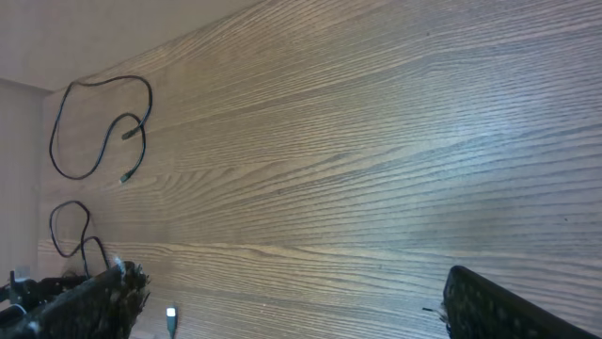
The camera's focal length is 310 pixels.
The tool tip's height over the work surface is 28.8 centimetres.
